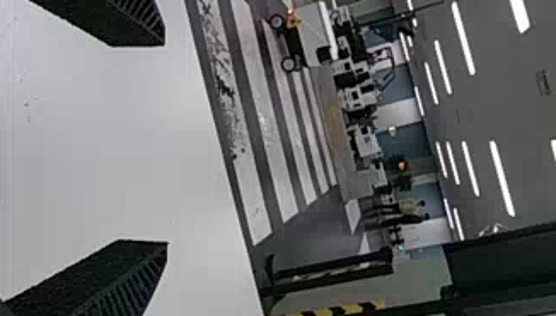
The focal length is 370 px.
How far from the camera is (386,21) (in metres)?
6.263

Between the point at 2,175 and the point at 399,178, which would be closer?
the point at 2,175

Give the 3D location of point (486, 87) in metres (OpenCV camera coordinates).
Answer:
(3.204, -1.073, 5.417)

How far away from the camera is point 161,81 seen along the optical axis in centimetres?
58.8

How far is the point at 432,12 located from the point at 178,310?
347.40 inches

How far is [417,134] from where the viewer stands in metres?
13.627

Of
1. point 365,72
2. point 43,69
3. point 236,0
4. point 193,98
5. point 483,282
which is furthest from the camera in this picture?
point 365,72

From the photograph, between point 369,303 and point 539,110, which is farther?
point 539,110

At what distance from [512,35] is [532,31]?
55.5 cm

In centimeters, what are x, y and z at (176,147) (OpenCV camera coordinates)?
(-15.6, -1.7, 58.6)

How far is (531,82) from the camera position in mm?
3817

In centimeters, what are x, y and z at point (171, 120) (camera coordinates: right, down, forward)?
(-16.6, -6.0, 59.0)

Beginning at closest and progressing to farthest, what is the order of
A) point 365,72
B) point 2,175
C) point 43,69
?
point 2,175, point 43,69, point 365,72

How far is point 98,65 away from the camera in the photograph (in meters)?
0.468

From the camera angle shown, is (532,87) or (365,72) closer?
(532,87)

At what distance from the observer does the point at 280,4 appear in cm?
560.1

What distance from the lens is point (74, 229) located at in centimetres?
38.3

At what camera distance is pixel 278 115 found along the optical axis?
13.243ft

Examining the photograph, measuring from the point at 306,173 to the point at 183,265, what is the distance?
4037 mm

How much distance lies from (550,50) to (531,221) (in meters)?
2.771

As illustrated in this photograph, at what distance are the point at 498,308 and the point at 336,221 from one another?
13.764ft

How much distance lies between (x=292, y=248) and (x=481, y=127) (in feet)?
15.416

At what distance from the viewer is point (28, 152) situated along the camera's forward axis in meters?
0.355
